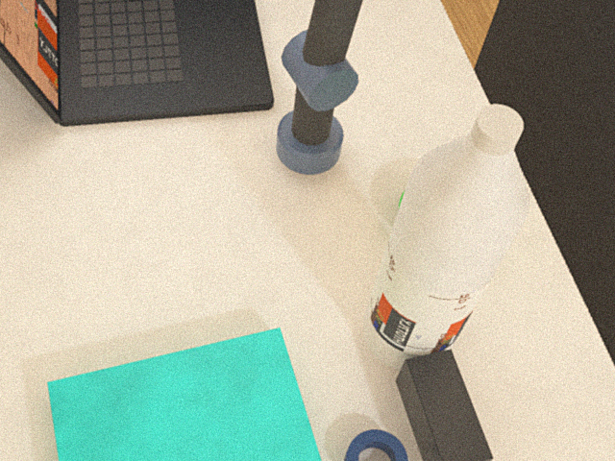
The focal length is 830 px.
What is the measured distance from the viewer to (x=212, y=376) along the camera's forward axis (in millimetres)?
724

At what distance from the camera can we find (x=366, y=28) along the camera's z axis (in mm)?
1007

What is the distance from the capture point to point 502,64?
60.05 inches

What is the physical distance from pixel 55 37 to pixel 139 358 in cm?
39.8

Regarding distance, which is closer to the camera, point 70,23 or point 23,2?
point 23,2

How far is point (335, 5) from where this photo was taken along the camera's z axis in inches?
27.76

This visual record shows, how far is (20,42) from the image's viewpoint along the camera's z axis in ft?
2.71

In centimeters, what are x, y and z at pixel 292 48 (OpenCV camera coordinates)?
(-1.4, -17.2, 78.1)

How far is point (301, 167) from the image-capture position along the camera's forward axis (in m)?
0.87

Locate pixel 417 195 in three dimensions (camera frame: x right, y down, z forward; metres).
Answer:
(0.078, -0.025, 0.587)

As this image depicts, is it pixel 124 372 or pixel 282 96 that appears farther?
pixel 282 96

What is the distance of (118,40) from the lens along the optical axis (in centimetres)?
94.5

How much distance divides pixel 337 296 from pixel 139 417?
22.5 cm

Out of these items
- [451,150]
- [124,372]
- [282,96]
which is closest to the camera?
[451,150]

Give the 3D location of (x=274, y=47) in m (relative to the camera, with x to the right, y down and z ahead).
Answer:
(-0.039, -0.217, 0.978)

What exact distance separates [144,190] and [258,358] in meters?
0.23

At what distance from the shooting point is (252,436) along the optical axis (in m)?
0.70

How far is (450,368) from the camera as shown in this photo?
28.42 inches

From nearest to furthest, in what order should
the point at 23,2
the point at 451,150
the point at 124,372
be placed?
the point at 451,150 < the point at 124,372 < the point at 23,2

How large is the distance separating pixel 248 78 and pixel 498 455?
482mm

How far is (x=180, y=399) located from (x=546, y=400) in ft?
1.10

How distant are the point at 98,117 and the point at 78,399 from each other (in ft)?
1.06
